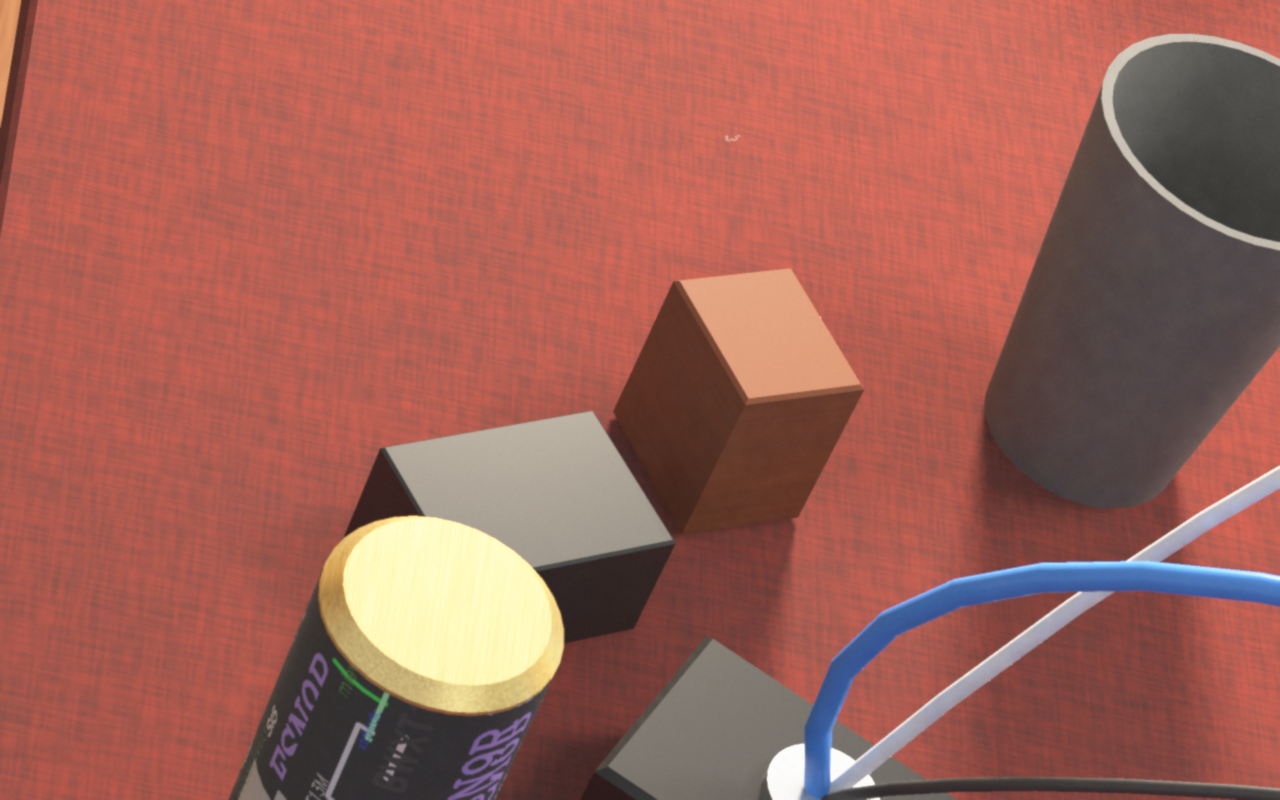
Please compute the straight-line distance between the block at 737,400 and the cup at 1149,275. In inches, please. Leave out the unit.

4.5

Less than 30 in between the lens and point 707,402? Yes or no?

No

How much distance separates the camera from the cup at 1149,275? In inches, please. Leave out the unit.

43.5

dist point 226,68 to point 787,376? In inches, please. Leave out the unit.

7.8

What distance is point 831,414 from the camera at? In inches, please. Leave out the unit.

43.2

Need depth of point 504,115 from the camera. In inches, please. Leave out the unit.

47.5

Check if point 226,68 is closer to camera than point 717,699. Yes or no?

No

